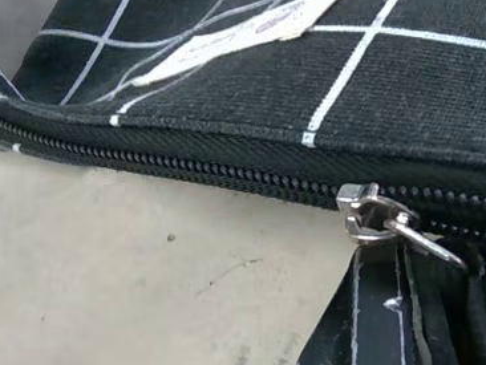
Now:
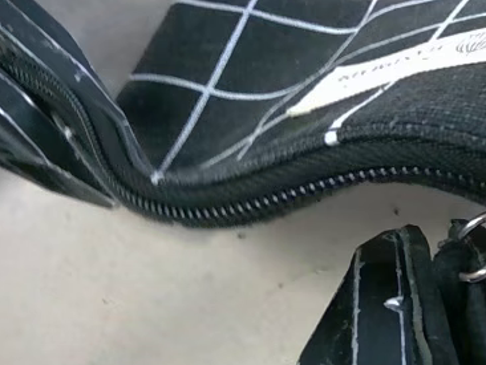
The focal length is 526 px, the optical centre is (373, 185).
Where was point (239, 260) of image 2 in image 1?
[170, 261]
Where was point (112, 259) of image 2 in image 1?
[47, 273]
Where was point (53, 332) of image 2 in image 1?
out of view
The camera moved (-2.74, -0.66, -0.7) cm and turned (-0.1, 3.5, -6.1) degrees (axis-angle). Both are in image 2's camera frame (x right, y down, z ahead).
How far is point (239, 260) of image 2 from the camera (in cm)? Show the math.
In image 1: (170, 261)
Lens distortion: small
With the camera's turn undone = (170, 261) rotated by (0.1, -3.5, 6.1) degrees = (125, 238)
Disparity in x = 125 − 239 = -114 px
Pixels from centre = 125 − 373 = -248 px
Depth = (focal length × move right − pixels from centre × move ahead) / disparity = (526 × (-2.74) − (-248) × (-0.7)) / (-114) = (-1441.24 − 173.6) / (-114) = -1614.84 / (-114) = 14.2 cm
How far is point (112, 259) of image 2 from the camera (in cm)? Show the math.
In image 1: (47, 273)
Lens distortion: small
With the camera's turn undone = (47, 273) rotated by (0.1, -3.5, 6.1) degrees = (-7, 237)
Disparity in x = -7 − 112 = -119 px
Pixels from centre = -7 − 373 = -380 px
Depth = (focal length × move right − pixels from centre × move ahead) / disparity = (526 × (-2.74) − (-380) × (-0.7)) / (-119) = (-1441.24 − 266) / (-119) = -1707.24 / (-119) = 14.3 cm
